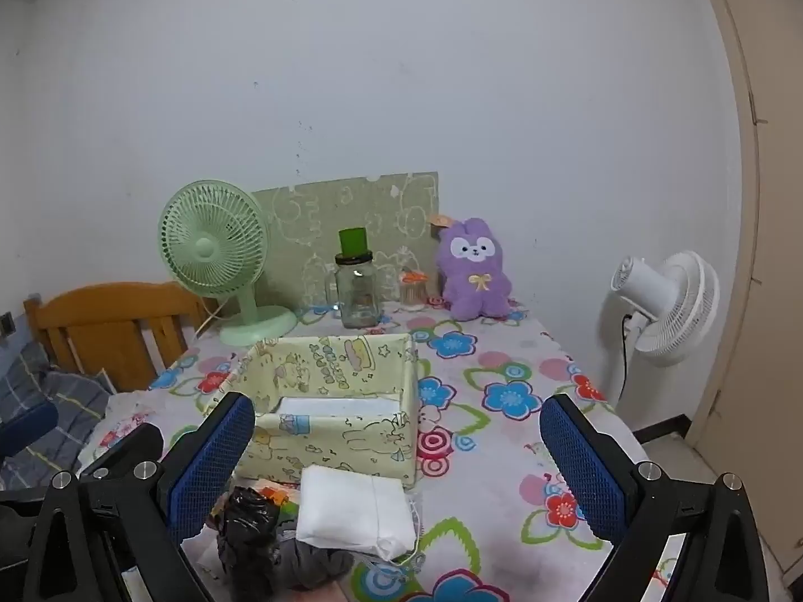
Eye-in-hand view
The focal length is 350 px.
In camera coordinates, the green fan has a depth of 51 cm.
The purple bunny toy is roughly 12 cm across.
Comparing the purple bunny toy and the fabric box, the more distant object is the purple bunny toy.
